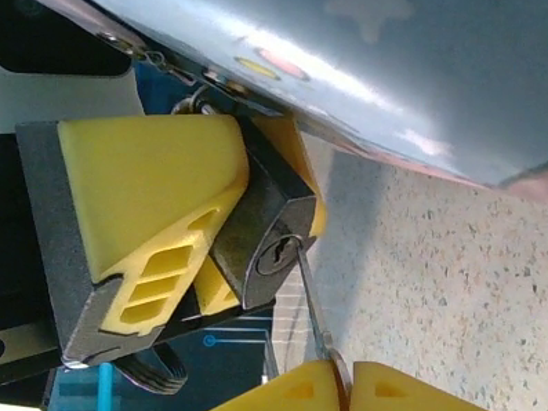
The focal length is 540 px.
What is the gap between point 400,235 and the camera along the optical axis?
25.8cm

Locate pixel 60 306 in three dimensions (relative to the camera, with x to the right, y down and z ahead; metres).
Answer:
(-0.049, 0.023, 0.132)

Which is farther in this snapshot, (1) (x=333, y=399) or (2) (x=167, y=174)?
(2) (x=167, y=174)

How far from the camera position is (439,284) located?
20.9 cm

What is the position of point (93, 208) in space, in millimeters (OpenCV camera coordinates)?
(-35, 1, 110)

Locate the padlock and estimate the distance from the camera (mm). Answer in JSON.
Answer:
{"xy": [261, 248], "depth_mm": 110}

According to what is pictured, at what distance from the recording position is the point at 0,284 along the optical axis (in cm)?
15.2

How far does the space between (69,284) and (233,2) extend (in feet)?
0.311

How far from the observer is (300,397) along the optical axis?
0.257ft

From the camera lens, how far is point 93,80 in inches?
7.00

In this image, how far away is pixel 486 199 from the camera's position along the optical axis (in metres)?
0.174

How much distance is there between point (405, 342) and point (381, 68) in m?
0.217

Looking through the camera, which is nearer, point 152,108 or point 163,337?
point 163,337

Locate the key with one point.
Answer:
(314, 304)

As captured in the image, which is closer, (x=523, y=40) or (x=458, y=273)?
(x=523, y=40)

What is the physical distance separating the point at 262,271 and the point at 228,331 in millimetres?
745

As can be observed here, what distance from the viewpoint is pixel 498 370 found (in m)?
0.160

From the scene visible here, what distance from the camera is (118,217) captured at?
0.109 metres

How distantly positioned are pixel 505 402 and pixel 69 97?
0.534 ft
